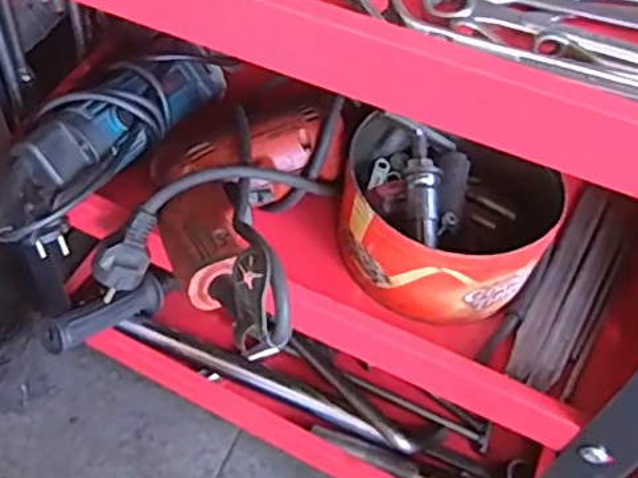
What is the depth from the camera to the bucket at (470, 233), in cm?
54.4
